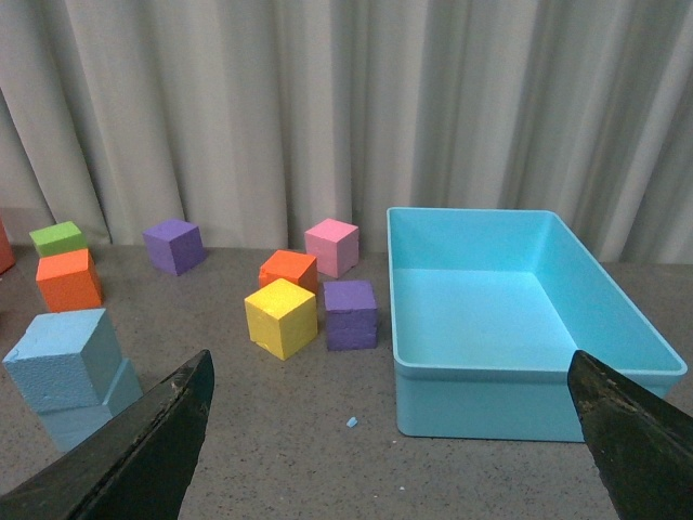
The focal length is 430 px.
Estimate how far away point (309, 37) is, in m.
0.58
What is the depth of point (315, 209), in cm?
71.0
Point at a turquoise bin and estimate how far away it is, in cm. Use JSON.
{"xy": [509, 385], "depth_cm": 35.3}
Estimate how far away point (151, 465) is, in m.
0.07
